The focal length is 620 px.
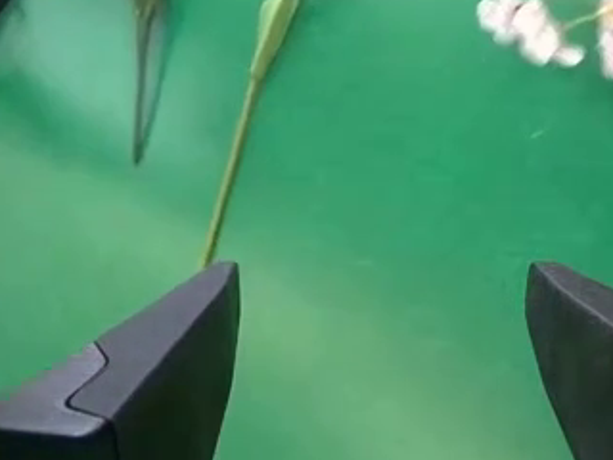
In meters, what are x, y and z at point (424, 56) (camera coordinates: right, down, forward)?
(0.068, -0.100, 0.349)

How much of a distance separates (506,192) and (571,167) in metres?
0.032

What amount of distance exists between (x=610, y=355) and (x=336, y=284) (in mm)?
250

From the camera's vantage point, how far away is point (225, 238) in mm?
377

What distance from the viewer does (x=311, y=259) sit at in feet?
1.120

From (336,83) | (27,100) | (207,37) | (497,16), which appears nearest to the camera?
(497,16)

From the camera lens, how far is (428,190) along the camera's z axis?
12.60 inches

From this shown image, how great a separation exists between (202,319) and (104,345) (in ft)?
0.042

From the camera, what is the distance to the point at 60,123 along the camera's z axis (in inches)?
19.74

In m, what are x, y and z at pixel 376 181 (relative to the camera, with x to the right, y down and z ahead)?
(0.039, -0.027, 0.337)

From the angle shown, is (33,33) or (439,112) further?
(33,33)

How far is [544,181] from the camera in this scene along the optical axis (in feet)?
0.952

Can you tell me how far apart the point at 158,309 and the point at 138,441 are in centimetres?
2.4

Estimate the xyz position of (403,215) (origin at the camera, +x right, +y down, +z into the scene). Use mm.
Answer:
(51, -8, 322)

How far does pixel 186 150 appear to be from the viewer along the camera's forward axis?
0.420 meters

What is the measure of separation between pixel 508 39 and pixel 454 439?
0.201 meters

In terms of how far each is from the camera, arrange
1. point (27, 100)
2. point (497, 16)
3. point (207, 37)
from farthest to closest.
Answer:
point (27, 100) → point (207, 37) → point (497, 16)

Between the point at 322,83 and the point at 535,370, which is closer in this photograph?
the point at 535,370

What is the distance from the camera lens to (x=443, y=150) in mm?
323

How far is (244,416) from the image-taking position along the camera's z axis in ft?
1.085

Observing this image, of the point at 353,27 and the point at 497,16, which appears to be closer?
the point at 497,16

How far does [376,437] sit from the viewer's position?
29.2 centimetres

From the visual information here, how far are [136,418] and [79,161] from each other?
44.2cm
